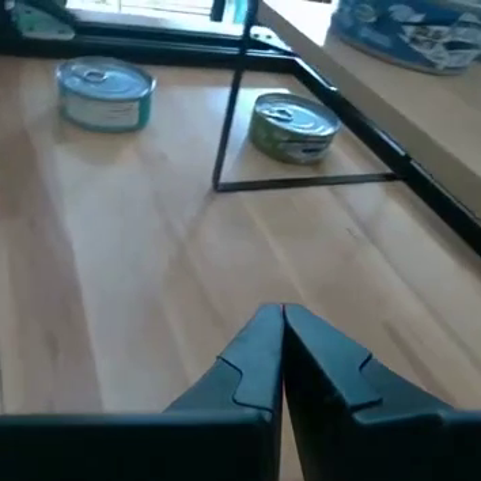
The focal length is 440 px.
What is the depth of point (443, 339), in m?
0.295
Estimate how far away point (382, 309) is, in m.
0.304
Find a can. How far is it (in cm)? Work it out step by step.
Position in the image: (105, 86)
Opposite edges: (60, 91), (150, 98)
Size in the image = sqrt((150 - 60)^2 + (98 - 91)^2) = 90 px
Physical size: about 7.7 cm
Depth = focal length * physical size / size in the image = 440 * 7.7 / 90 = 37.6 cm
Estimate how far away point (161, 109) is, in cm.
44.7
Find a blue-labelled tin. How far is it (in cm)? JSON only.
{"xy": [424, 34], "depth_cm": 20.8}
